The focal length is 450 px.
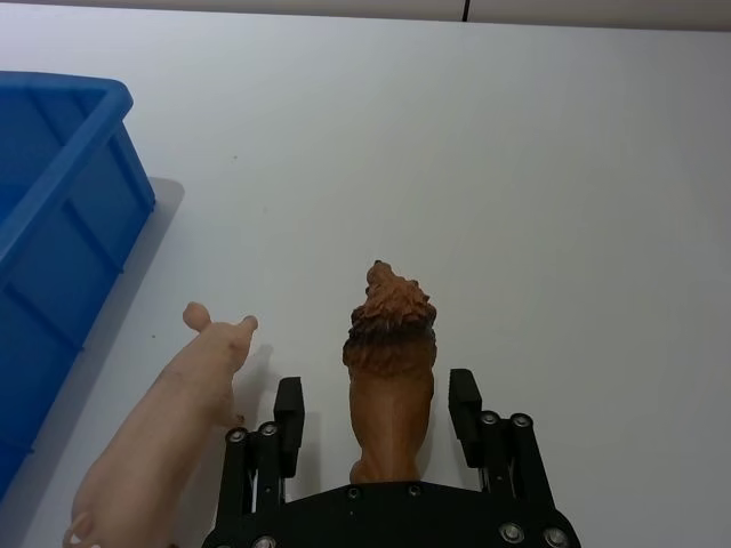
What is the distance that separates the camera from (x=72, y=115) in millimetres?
238

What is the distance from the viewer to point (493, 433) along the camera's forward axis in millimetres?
144

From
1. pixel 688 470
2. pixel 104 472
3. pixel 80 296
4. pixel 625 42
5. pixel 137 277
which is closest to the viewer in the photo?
pixel 104 472

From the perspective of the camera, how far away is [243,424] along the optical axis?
0.198 m

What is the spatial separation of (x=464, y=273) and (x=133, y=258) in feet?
0.615

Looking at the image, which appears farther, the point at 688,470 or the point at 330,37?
the point at 330,37

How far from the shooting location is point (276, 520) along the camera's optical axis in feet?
0.348

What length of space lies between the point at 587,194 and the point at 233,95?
0.271 m

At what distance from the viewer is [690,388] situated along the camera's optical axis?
0.211 m

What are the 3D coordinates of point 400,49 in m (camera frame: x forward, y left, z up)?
(0.392, -0.032, 0.197)

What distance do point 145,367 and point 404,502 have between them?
0.156 m

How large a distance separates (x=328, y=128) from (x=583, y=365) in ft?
0.755

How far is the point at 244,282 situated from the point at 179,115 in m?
0.170

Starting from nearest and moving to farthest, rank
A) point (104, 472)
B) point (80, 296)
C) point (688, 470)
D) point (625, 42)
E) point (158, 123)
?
point (104, 472)
point (688, 470)
point (80, 296)
point (158, 123)
point (625, 42)

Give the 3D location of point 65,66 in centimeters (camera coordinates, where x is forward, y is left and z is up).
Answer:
(37.3, 25.0, 17.4)

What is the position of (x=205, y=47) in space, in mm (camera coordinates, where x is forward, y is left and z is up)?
(393, 140, 200)

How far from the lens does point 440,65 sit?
1.243 feet

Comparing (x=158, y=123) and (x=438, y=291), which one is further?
(x=158, y=123)

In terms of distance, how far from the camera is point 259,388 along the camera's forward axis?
209mm

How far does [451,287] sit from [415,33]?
0.918 feet

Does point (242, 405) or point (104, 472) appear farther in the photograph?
point (242, 405)

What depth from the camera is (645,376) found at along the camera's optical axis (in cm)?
21.5

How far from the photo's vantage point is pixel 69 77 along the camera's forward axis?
231 millimetres
